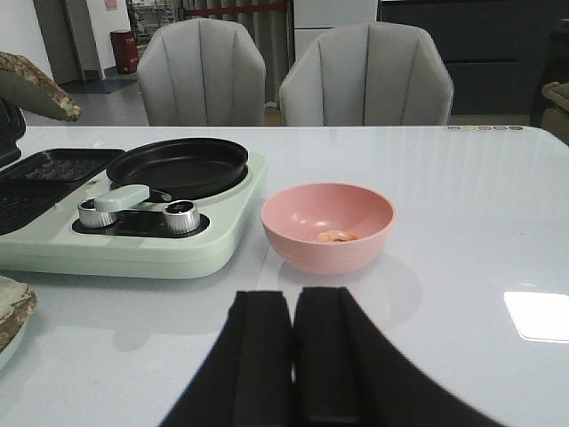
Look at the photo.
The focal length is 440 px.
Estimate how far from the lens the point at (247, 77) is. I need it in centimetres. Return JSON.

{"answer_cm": 169.2}

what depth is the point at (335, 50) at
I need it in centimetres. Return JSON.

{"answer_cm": 129.2}

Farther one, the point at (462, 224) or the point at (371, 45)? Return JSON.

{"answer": "point at (371, 45)"}

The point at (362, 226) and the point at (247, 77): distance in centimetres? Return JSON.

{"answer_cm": 134.0}

